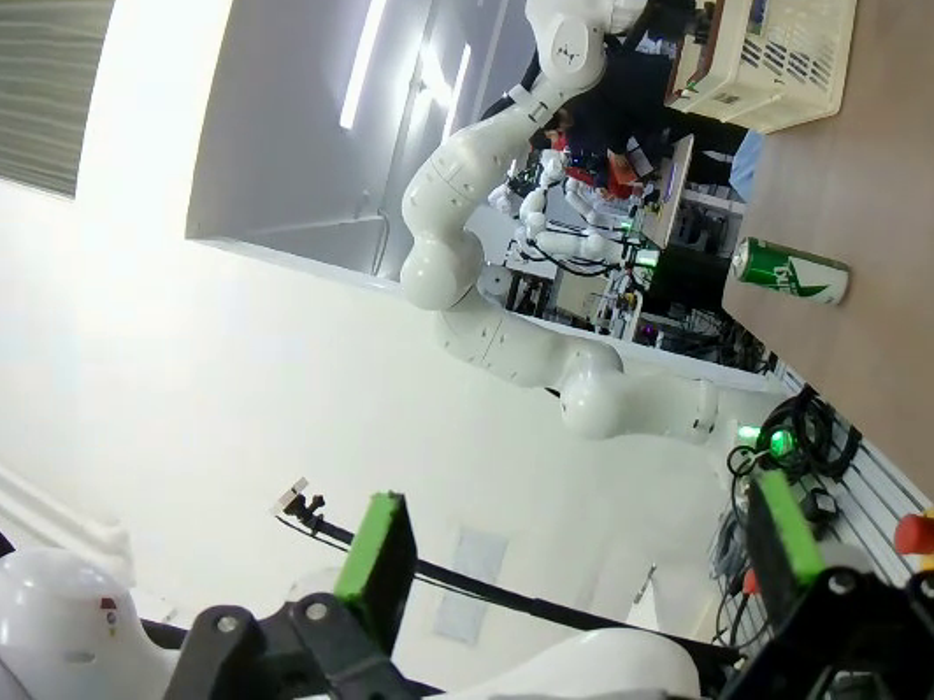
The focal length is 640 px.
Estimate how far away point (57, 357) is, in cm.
234.7
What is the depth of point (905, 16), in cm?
61.7
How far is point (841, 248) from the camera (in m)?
0.752
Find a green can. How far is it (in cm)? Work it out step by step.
Position in the image: (789, 272)
Edges: (784, 292), (796, 249)
Apparent span = sqrt((796 - 784)^2 + (292 - 249)^2) = 45 px
Real span: about 5.1 cm
Distance from the camera = focal length * real span / apparent span = 640 * 5.1 / 45 = 72.5 cm
